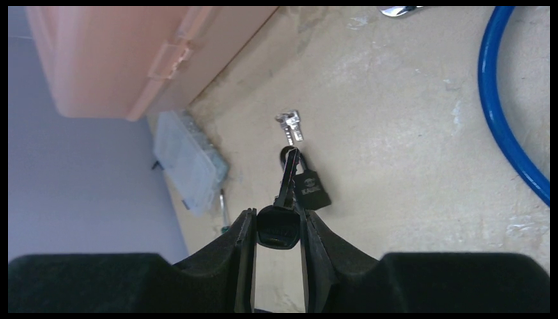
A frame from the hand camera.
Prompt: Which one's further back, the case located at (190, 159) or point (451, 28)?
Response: case located at (190, 159)

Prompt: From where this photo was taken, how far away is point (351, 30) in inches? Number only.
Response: 11.5

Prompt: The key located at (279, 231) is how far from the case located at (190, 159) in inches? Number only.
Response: 16.0

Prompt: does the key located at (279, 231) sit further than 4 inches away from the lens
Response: yep

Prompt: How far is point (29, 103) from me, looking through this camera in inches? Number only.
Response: 23.9

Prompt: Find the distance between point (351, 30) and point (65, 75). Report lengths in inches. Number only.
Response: 13.5

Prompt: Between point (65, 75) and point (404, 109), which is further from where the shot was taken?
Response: point (65, 75)

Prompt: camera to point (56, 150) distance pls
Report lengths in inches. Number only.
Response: 24.4

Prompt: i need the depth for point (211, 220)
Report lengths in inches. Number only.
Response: 23.3

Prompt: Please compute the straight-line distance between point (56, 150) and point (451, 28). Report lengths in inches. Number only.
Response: 30.1

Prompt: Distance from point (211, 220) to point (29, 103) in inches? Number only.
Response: 19.0

